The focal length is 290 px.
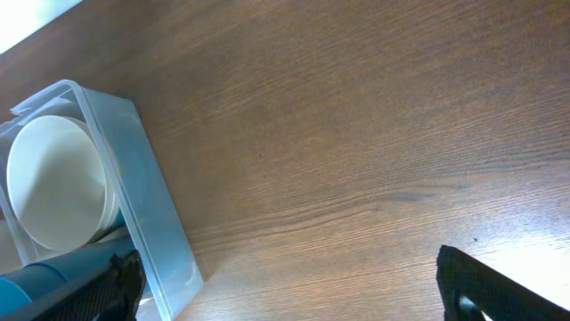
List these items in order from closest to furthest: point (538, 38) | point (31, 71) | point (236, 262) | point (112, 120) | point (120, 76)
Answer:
point (538, 38)
point (112, 120)
point (236, 262)
point (120, 76)
point (31, 71)

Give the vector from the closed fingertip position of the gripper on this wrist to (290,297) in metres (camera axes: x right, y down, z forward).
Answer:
(0.011, 0.146, 0.282)

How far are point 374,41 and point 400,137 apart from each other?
11.3 cm

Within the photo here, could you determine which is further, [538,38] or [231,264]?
[231,264]

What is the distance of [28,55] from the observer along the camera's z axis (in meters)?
0.474

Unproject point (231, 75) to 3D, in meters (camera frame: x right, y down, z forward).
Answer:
(-0.067, -0.110, 0.378)

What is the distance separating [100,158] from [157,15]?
217mm

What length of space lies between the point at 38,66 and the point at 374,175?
1.811 feet

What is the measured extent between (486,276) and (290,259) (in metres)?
0.324

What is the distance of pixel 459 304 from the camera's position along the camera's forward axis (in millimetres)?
79

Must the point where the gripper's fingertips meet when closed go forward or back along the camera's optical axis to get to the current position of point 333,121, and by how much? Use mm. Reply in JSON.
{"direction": "forward", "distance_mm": 251}

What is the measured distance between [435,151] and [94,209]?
462 millimetres

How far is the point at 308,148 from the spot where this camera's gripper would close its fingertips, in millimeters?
268

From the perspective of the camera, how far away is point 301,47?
1.150 ft

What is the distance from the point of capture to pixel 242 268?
393mm

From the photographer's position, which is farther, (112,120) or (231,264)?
(231,264)

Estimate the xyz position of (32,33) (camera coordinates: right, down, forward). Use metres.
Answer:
(-0.409, -0.206, 0.468)

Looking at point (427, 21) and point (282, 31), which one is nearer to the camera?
point (427, 21)

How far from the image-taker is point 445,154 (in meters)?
0.316

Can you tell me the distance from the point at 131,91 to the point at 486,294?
465 mm

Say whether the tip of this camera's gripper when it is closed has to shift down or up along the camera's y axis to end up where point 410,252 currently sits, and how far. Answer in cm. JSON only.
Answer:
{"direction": "down", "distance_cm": 7.3}

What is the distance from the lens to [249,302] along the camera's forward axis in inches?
15.52

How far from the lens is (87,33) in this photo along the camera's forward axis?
0.438 metres

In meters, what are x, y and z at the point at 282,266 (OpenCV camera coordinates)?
(0.000, 0.139, 0.377)

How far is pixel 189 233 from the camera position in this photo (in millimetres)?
412

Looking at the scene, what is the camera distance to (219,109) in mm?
386

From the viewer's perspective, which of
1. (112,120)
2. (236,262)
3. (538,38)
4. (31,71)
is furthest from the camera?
(31,71)
